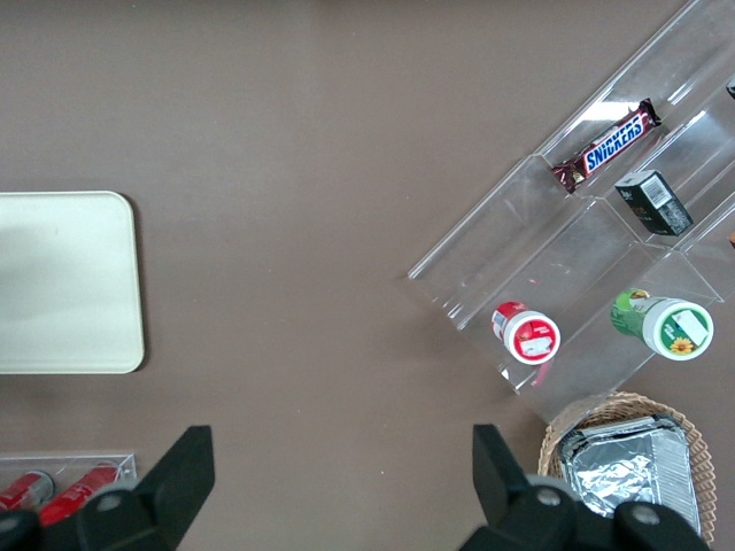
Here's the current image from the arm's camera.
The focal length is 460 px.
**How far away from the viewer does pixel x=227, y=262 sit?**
62.5 centimeters

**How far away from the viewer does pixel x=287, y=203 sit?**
61.2 centimeters

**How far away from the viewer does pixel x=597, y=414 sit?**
58.6 centimeters

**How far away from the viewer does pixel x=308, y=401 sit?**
64.7 centimeters

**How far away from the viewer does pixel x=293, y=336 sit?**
63.5 centimeters

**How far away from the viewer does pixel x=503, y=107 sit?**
58.4 centimeters

